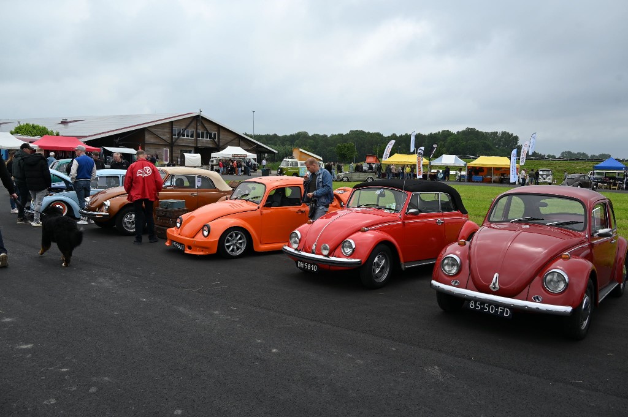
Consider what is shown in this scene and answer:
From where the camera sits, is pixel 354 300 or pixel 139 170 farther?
pixel 139 170

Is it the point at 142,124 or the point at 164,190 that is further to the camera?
the point at 142,124

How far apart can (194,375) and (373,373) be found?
4.93ft

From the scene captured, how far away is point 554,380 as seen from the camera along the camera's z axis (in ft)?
12.7

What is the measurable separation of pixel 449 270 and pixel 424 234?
88.6 inches

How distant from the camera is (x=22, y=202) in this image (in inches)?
480

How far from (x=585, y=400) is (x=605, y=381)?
50 cm

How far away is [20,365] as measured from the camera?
388cm

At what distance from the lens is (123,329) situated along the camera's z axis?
4797 millimetres

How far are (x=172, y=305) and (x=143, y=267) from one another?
2341 mm

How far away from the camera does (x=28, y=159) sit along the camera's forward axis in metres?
11.0

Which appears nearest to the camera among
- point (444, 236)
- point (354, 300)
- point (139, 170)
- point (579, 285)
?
point (579, 285)

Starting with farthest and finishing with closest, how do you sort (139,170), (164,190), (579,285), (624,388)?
(164,190)
(139,170)
(579,285)
(624,388)

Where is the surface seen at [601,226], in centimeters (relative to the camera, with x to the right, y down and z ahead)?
(376, 24, 598)

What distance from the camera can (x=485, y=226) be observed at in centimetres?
605

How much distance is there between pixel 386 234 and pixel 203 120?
49212 millimetres

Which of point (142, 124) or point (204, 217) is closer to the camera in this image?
point (204, 217)

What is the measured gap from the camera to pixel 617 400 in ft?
11.6

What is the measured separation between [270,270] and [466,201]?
16436 millimetres

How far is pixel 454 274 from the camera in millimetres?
5266

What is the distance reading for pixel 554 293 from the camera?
4.64m

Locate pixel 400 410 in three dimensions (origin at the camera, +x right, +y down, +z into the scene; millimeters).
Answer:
(627, 1463, 3307)

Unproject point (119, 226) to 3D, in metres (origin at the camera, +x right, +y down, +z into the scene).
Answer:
(-4.57, 0.42, 10.77)
